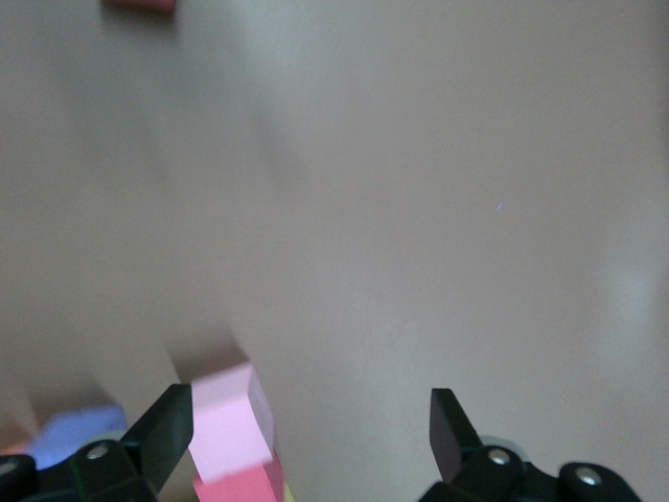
Q: offset fingertips→the purple block @ 68,431, gripper frame, all three axes
A: left by 8.8 inches, down by 4.1 inches and forward by 6.8 inches
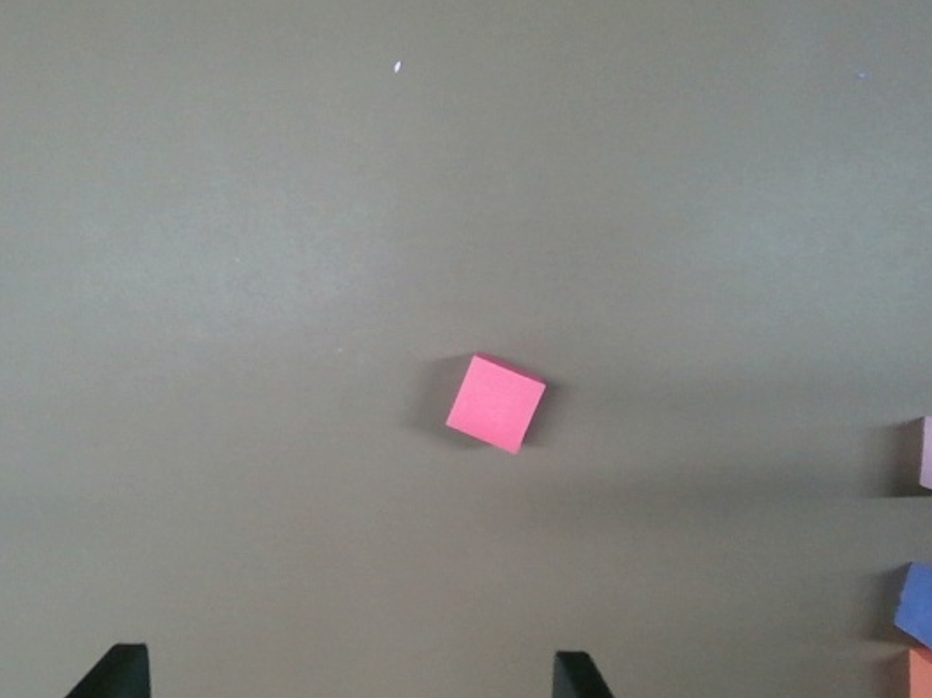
Q: offset fingertips→the pink block @ 498,397, gripper frame, all three axes
A: right by 3.6 inches, up by 2.1 inches and forward by 14.9 inches
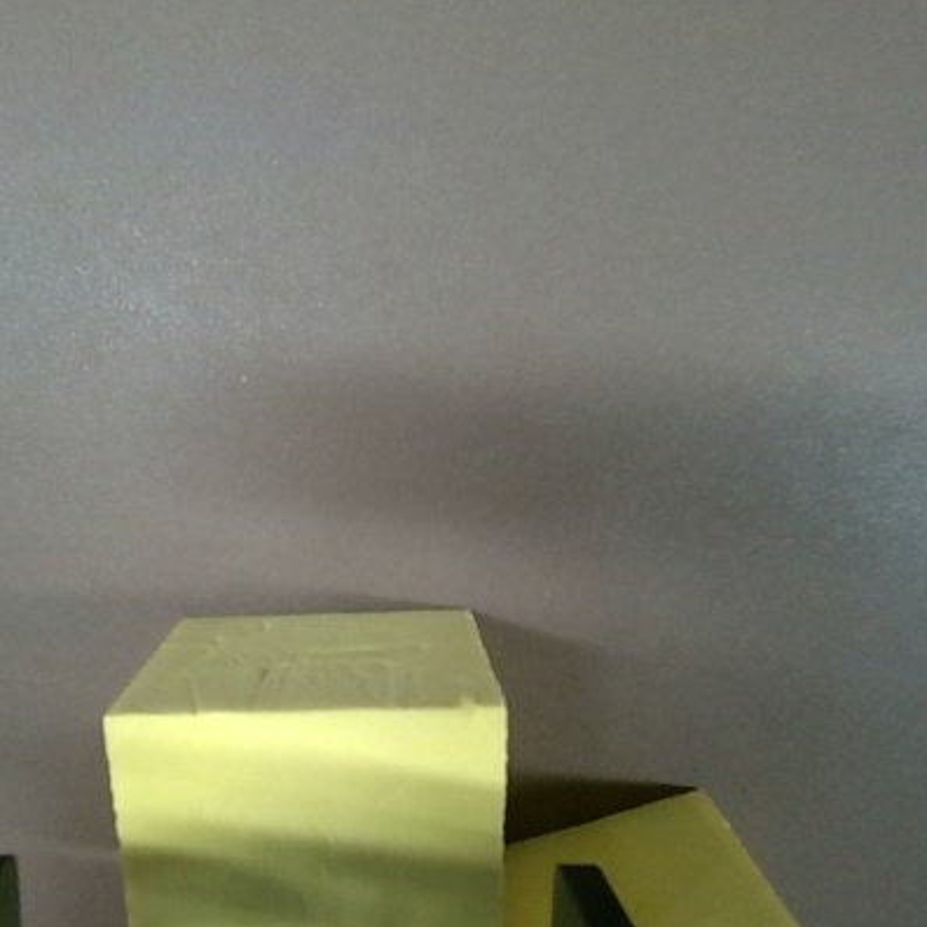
Q: offset fingertips→the yellow block @ 703,909, gripper frame, all three axes
A: right by 3.0 inches, down by 0.1 inches and forward by 0.1 inches
